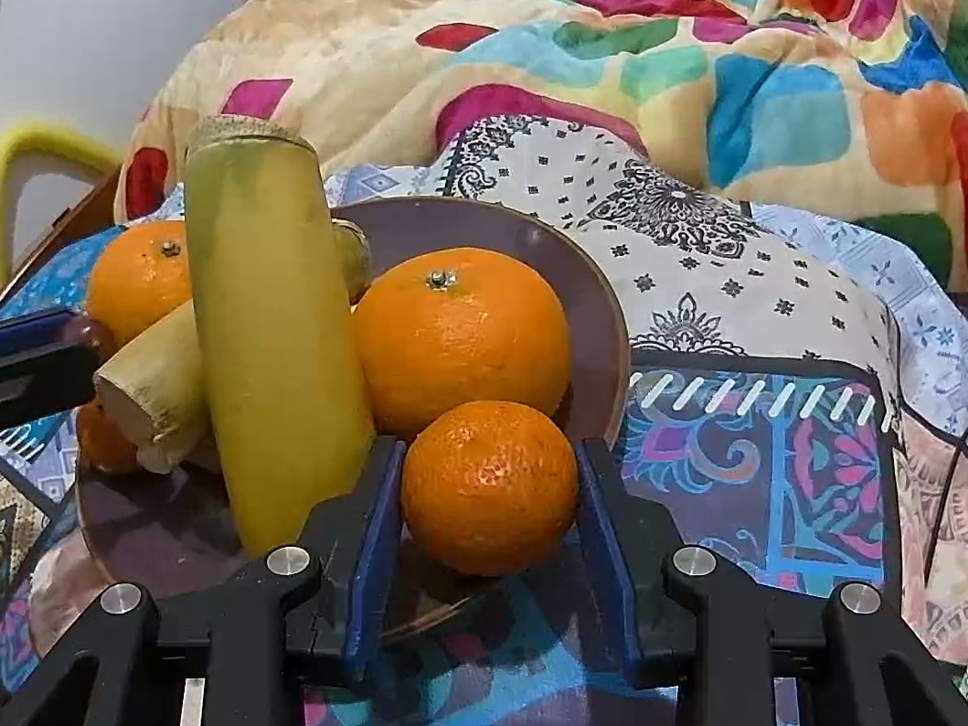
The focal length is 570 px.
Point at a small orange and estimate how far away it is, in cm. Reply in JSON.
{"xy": [491, 481], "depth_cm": 10.0}
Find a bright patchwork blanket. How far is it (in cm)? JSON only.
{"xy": [888, 72], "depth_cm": 40.3}
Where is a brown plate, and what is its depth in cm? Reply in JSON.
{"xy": [156, 531], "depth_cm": 14.6}
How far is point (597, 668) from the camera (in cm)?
11.2
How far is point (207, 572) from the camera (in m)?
0.134
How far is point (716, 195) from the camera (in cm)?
37.5
